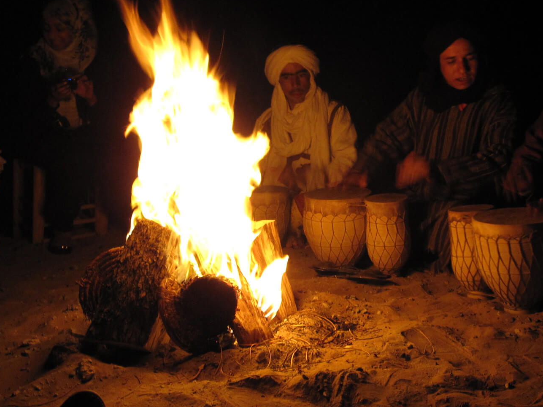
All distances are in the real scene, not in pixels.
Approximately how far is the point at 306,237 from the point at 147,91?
1.89 m

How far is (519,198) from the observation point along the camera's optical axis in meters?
4.15

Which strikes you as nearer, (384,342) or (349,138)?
(384,342)

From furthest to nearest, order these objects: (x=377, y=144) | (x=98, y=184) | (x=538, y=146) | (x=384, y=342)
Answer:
1. (x=98, y=184)
2. (x=377, y=144)
3. (x=538, y=146)
4. (x=384, y=342)

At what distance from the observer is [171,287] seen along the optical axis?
10.6 feet

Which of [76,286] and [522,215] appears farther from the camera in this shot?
[76,286]

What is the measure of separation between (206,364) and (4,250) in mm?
3346

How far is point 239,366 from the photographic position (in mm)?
3025

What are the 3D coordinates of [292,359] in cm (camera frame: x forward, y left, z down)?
(302, -12, 83)

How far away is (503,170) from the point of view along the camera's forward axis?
4.15 metres

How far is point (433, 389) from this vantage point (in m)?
2.59

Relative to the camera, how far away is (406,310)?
367 centimetres

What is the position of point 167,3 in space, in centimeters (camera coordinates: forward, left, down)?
(645, 120, -233)

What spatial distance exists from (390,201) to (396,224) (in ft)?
0.60

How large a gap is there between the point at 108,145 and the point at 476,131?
360 centimetres

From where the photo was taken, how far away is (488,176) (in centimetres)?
415

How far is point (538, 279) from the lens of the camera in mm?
3334

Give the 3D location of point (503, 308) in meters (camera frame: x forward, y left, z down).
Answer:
(3.59, -1.54, 0.70)

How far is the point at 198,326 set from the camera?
3130 mm

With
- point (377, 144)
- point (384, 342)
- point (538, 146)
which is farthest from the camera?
point (377, 144)

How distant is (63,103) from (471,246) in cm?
419

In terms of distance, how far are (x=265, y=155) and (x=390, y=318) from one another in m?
2.53

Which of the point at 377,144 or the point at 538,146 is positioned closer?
the point at 538,146
